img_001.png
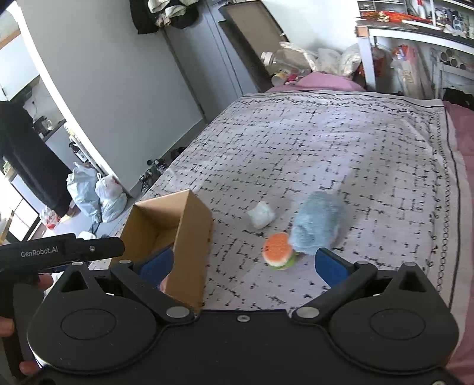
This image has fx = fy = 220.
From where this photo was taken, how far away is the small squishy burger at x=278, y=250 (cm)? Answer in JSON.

{"value_cm": 30.1}

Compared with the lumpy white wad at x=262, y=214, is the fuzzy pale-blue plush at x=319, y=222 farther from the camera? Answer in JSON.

{"value": false}

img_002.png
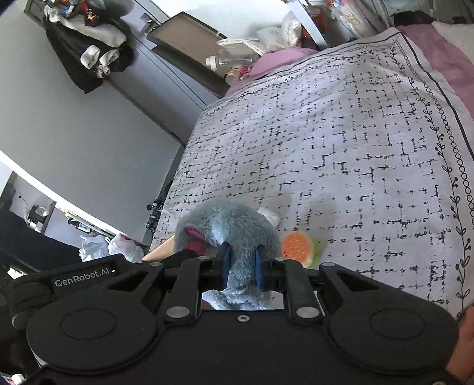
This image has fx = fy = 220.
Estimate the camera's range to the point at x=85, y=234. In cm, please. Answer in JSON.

{"value_cm": 142.0}

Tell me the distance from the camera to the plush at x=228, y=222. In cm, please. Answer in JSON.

{"value_cm": 14.1}

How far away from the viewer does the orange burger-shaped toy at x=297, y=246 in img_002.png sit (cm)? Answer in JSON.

{"value_cm": 27.2}

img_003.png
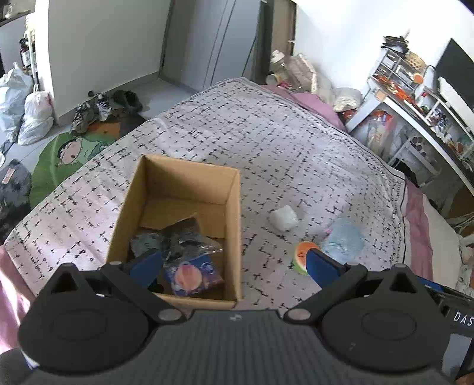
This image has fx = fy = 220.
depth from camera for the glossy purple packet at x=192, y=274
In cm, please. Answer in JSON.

{"value_cm": 28.3}

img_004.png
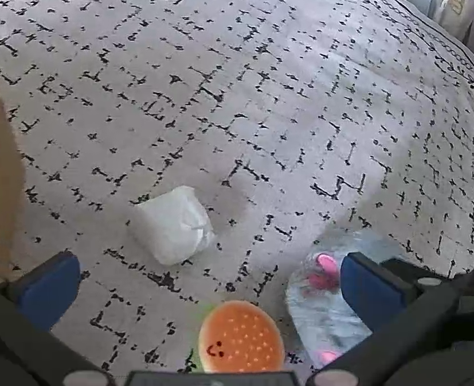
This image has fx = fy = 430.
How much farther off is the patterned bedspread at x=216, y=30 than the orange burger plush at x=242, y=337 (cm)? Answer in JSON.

{"value_cm": 16.8}

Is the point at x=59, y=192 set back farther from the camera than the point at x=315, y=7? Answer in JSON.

{"value": false}

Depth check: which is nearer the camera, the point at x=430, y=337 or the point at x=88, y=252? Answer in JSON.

{"value": "point at x=430, y=337"}

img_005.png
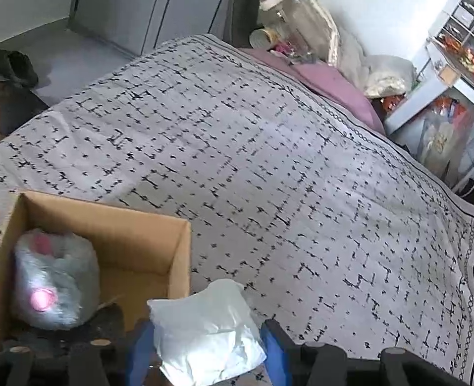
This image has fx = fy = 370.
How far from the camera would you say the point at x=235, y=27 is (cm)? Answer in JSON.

{"value_cm": 86.5}

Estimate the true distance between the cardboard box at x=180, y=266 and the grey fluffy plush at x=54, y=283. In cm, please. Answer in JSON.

{"value_cm": 10.3}

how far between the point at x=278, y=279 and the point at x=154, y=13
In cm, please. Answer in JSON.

{"value_cm": 129.4}

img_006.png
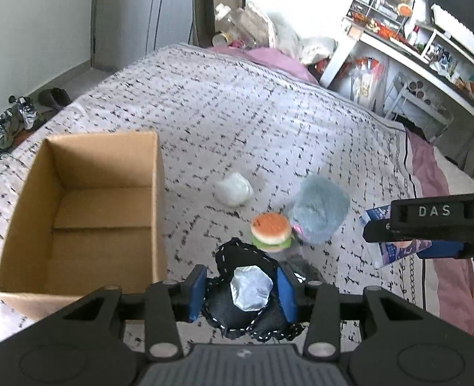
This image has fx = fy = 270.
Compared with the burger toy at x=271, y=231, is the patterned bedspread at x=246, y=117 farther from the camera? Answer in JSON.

{"value": true}

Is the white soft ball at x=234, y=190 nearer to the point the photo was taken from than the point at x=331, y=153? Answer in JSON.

{"value": true}

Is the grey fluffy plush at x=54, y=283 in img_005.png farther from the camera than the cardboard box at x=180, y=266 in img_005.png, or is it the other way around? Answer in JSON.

{"value": "cardboard box"}

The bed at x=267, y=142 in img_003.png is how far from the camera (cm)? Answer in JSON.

{"value_cm": 55.2}

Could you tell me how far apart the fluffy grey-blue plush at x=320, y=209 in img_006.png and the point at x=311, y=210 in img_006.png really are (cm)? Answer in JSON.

{"value_cm": 1.1}

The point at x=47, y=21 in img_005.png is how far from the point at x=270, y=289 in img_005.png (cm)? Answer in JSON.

{"value_cm": 157.2}

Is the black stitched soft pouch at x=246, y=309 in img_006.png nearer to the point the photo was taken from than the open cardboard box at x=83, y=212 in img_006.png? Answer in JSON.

{"value": true}

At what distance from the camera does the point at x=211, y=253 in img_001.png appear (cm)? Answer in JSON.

{"value_cm": 39.0}

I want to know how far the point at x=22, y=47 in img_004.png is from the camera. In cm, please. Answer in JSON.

{"value_cm": 29.8}

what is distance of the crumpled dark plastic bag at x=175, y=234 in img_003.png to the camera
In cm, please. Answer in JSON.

{"value_cm": 30.4}

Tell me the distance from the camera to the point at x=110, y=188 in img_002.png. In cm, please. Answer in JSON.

{"value_cm": 129.6}

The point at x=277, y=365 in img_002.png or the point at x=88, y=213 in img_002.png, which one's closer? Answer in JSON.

{"value": "point at x=277, y=365 in img_002.png"}

